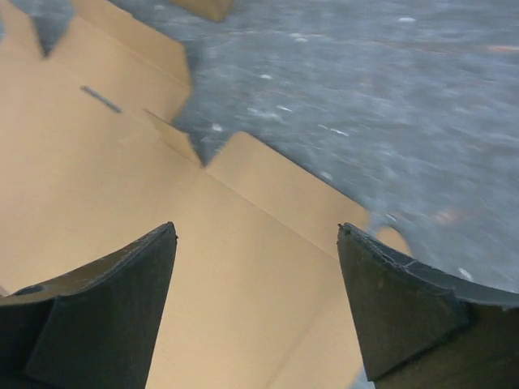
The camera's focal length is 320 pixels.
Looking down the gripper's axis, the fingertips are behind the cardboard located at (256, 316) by 0.03 m.
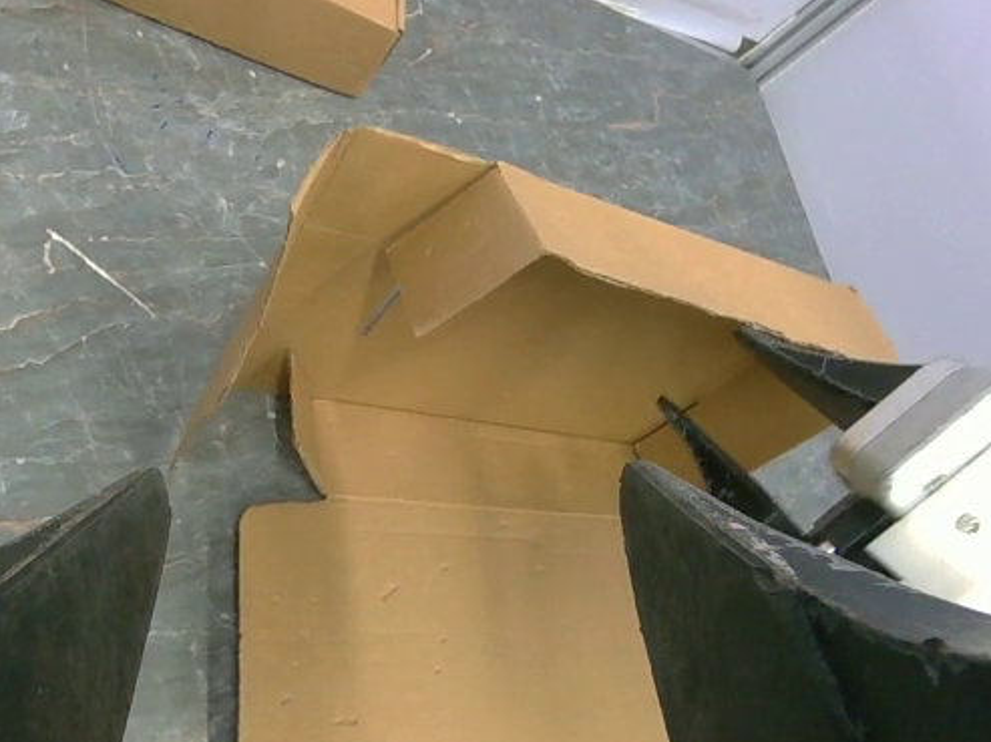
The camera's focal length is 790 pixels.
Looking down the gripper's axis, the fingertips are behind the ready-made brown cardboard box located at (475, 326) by 0.20 m.
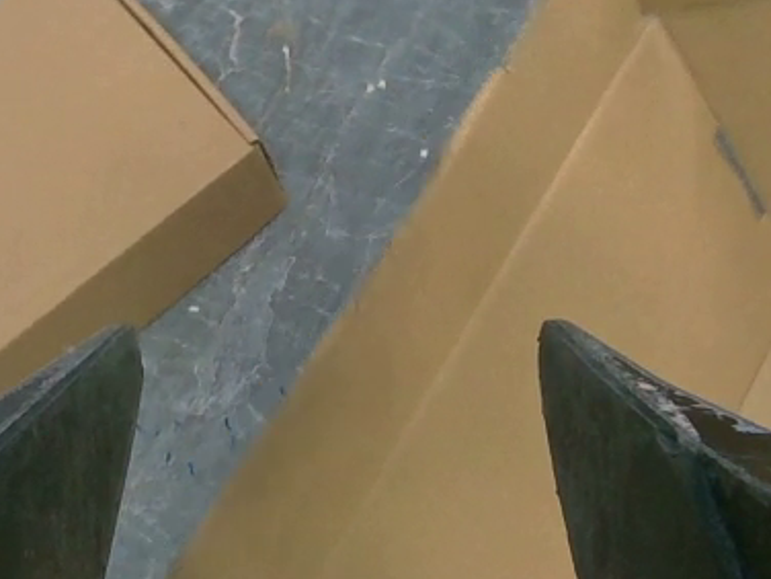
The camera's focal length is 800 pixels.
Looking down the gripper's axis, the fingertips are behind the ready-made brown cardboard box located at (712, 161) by 0.12 m.
